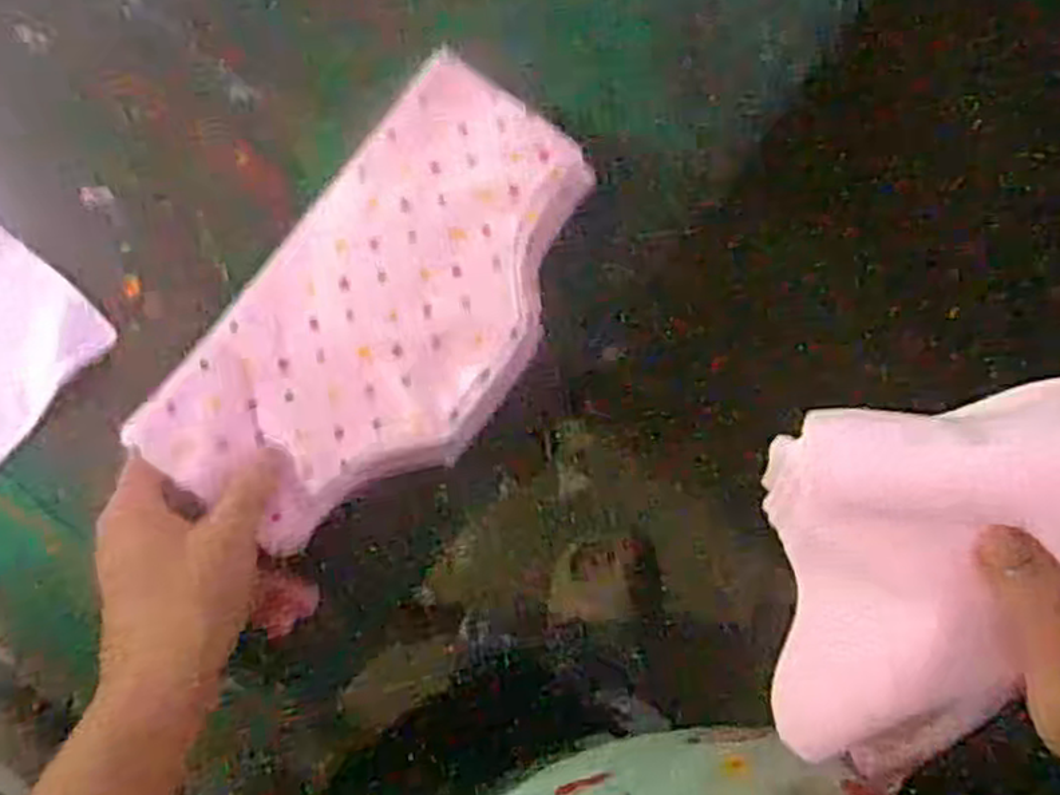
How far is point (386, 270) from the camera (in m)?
0.523
